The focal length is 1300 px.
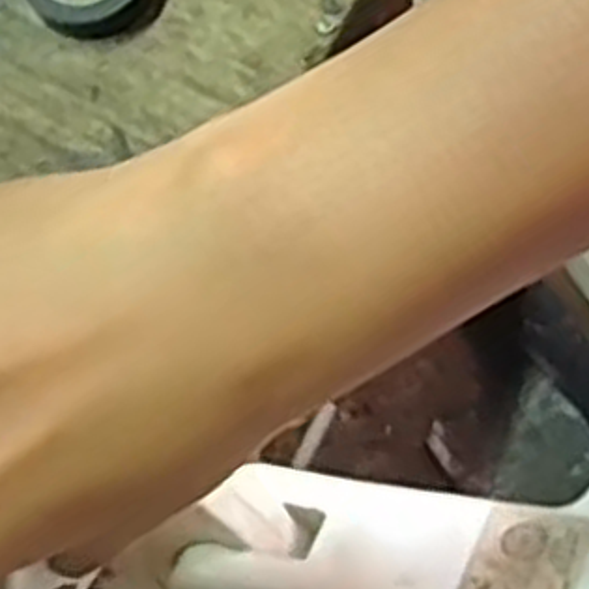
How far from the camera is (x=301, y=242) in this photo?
0.22m

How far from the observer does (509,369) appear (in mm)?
855

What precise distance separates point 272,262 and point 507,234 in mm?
40

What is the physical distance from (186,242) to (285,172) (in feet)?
0.07

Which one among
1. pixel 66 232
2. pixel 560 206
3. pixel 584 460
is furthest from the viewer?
pixel 584 460

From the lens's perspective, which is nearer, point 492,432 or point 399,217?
point 399,217

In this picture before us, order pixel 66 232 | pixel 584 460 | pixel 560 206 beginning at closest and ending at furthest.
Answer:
1. pixel 560 206
2. pixel 66 232
3. pixel 584 460

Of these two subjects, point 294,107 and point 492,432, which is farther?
point 492,432

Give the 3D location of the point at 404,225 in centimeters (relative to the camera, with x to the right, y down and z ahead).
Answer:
(1.8, -1.1, 21.3)

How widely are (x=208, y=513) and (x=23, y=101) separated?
269mm

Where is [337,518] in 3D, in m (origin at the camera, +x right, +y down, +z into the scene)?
(0.013, 0.064, 0.380)

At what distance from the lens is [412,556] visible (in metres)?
0.37

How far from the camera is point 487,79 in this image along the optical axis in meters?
0.21

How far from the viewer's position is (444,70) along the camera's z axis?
211 millimetres

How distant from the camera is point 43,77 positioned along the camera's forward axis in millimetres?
578

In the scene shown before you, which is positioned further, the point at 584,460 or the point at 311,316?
the point at 584,460

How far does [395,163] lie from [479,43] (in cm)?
2.4

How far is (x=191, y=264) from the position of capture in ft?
0.74

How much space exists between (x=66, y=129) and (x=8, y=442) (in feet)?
1.16

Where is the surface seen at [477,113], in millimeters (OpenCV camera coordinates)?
(30, -29, 208)

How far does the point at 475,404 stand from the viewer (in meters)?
0.86

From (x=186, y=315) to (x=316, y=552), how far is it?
162 millimetres

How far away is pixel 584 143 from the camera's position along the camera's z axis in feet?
0.68
